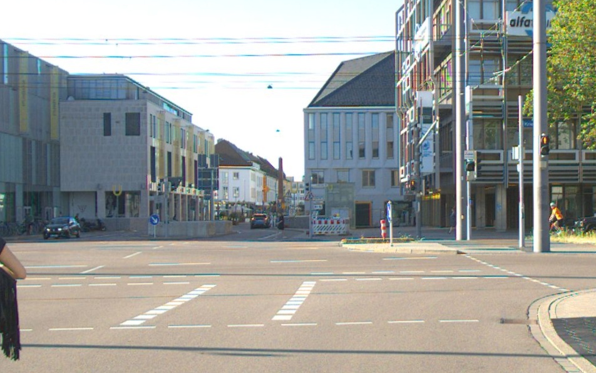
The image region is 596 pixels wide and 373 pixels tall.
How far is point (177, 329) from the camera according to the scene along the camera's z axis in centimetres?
1255

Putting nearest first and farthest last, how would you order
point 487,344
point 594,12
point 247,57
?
point 487,344 < point 247,57 < point 594,12

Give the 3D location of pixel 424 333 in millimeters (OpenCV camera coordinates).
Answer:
(1505, 1670, 11993)

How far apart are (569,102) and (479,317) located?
46020mm

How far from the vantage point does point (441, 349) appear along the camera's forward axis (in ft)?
34.4

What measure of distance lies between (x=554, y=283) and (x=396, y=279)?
125 inches

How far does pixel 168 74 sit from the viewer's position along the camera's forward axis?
34370 millimetres

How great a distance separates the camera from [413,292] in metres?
17.6

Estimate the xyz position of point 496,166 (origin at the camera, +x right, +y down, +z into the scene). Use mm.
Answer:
(12865, -1247, 64805)

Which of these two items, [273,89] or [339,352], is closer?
[339,352]

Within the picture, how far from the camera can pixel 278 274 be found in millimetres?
22315

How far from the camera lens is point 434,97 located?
2622 inches

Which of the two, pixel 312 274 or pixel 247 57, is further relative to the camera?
pixel 247 57

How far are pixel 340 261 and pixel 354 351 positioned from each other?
15395 millimetres

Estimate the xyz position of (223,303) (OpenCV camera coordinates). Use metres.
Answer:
(-1.15, 1.74, 15.91)

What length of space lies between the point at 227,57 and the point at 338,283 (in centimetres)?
1900

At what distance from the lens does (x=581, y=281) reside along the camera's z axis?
65.3 feet

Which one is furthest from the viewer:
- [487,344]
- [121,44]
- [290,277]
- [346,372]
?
[121,44]

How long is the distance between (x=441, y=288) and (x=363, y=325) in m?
5.93

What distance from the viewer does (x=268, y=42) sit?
34453mm

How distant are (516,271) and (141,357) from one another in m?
13.6

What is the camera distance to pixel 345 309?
1485cm
